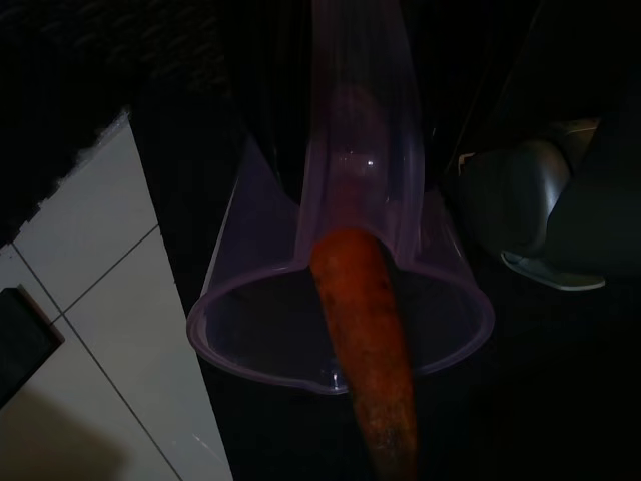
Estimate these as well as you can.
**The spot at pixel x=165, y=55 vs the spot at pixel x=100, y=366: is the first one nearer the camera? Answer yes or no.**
Yes.

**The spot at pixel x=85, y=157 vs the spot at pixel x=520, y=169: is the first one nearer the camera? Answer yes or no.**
No.

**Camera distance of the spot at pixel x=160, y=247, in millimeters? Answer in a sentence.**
The distance from the camera to the spot at pixel x=160, y=247 is 695 mm.

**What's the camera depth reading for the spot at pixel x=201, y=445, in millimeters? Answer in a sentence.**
Measured from the camera, the spot at pixel x=201, y=445 is 651 mm away.

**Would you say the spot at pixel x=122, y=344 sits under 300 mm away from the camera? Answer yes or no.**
No.

